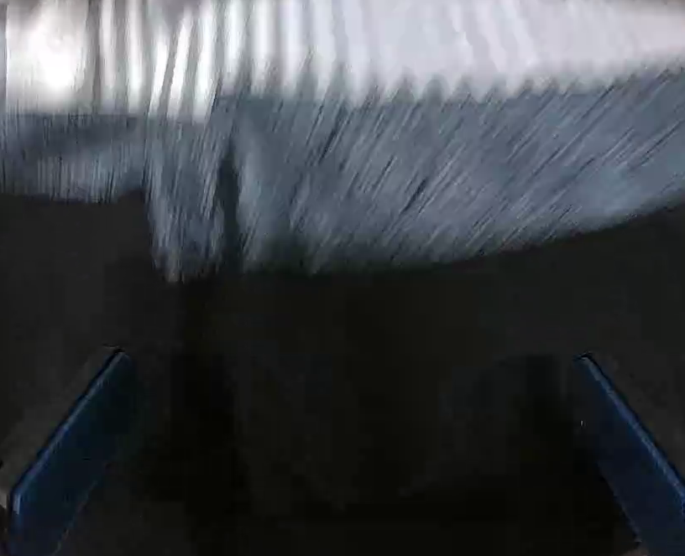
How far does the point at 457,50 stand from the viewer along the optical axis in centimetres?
21.1

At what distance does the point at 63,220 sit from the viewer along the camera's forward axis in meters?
0.178

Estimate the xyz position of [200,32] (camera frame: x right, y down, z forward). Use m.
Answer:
(-0.065, -0.109, 0.209)

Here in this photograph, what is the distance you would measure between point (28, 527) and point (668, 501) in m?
0.106

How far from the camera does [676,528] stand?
0.208 ft

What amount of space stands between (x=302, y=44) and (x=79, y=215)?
0.119 m

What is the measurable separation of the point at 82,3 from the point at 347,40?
136 mm

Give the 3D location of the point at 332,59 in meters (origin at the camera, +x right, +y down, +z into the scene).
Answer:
(-0.004, -0.093, 0.208)

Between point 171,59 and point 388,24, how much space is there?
0.099 m

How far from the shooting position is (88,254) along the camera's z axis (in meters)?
0.177

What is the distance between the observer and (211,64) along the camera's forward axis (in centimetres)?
20.6

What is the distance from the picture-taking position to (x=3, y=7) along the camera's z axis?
0.204 m

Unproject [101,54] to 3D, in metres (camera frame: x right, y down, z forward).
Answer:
(-0.114, -0.101, 0.207)

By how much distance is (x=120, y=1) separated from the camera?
21.1 centimetres

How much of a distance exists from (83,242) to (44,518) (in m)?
0.124

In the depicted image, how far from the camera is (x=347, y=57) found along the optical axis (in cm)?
20.8

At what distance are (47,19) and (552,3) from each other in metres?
0.261

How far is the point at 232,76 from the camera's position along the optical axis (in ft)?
0.671
